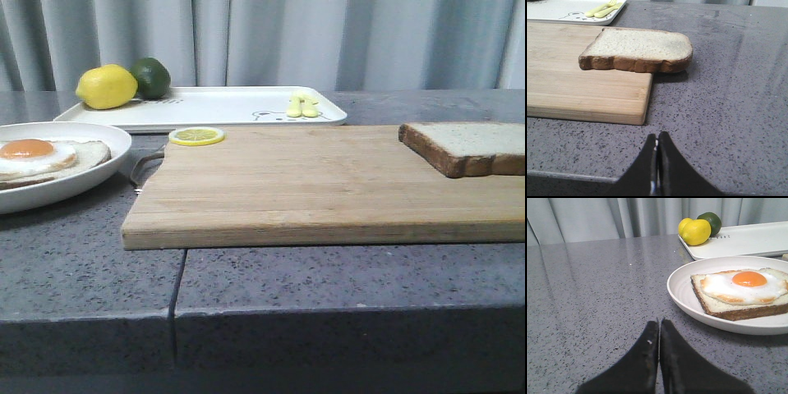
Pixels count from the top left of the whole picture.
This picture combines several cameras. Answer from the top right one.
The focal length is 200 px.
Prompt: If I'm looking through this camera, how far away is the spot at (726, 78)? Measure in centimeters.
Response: About 27.4 centimeters.

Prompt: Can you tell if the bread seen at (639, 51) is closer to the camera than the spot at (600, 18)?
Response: Yes.

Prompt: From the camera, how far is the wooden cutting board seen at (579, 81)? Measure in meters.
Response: About 0.226 meters.

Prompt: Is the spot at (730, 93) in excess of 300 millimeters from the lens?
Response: No.

